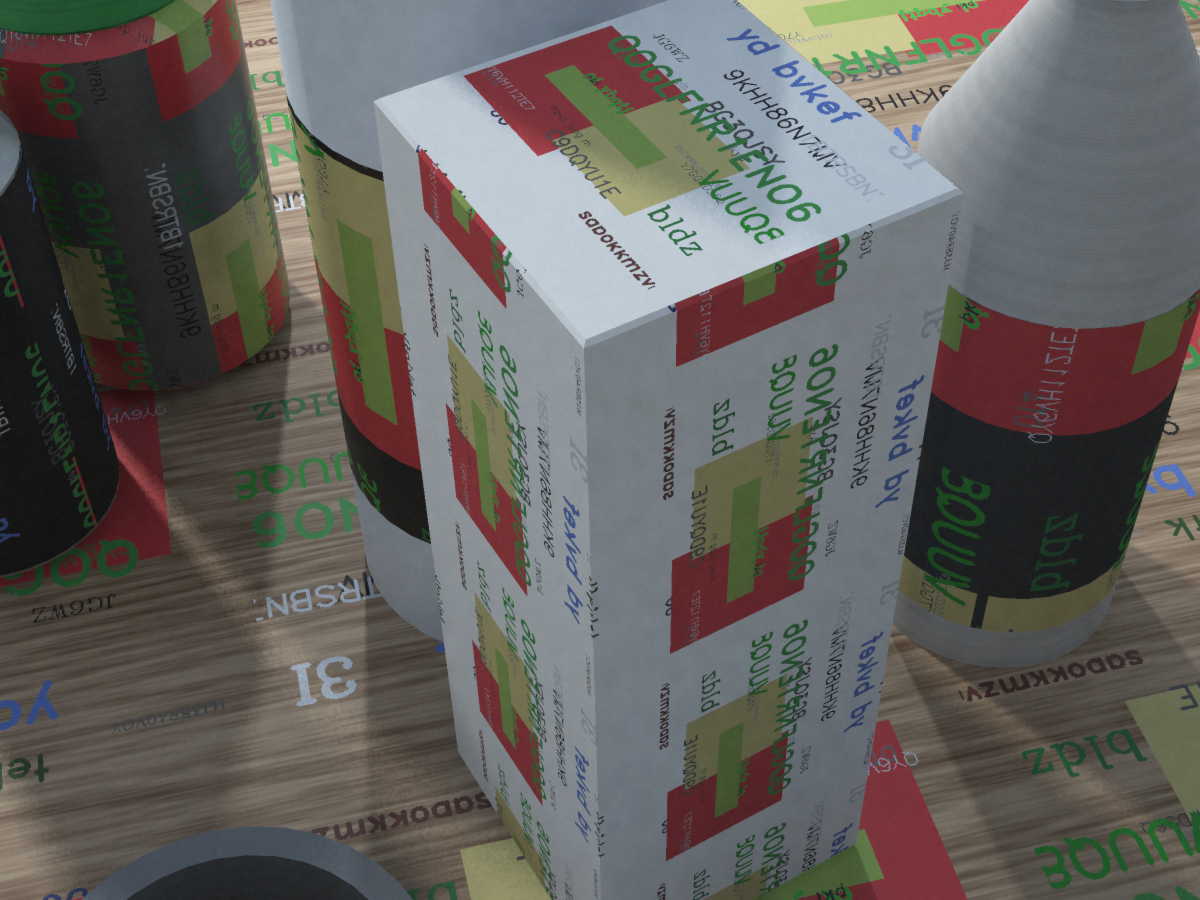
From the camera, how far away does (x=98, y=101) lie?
0.458m

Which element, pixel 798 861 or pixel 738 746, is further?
pixel 798 861

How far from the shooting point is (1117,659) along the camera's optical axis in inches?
18.29

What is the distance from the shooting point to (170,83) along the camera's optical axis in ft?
1.521

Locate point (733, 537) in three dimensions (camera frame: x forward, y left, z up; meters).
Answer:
(0.315, -0.024, -0.015)

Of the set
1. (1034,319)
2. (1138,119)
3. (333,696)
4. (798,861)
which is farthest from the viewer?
(333,696)

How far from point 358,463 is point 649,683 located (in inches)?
5.54

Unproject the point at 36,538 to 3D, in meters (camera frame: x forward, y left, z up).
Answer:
(0.480, 0.152, -0.024)

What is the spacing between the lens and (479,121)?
11.79 inches

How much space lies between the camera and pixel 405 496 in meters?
0.434

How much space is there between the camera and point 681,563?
0.311m

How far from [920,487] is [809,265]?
167 mm

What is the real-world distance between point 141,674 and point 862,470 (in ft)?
0.746

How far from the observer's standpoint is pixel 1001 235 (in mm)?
368

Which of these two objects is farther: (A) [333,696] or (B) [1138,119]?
(A) [333,696]

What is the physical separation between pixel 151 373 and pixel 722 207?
28.8cm

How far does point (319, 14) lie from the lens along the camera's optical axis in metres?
0.340
